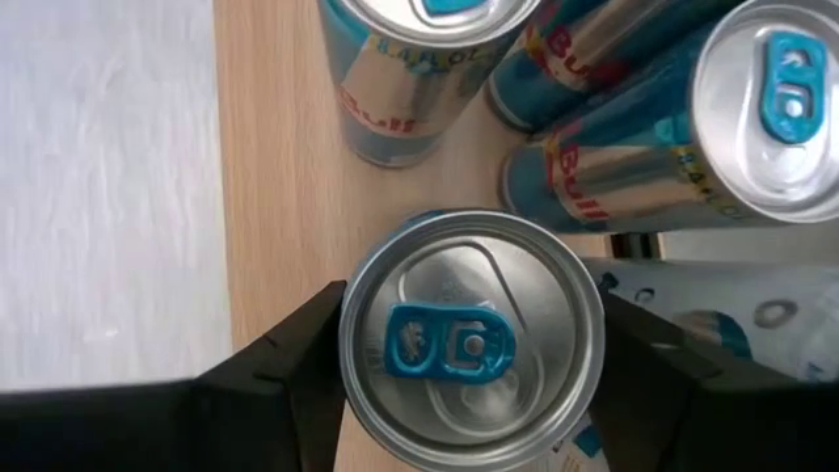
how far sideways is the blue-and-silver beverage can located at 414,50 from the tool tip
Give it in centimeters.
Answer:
left: 1.1
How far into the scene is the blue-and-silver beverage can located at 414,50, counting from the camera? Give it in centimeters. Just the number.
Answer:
9.1
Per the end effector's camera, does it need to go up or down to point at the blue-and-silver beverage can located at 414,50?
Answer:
up
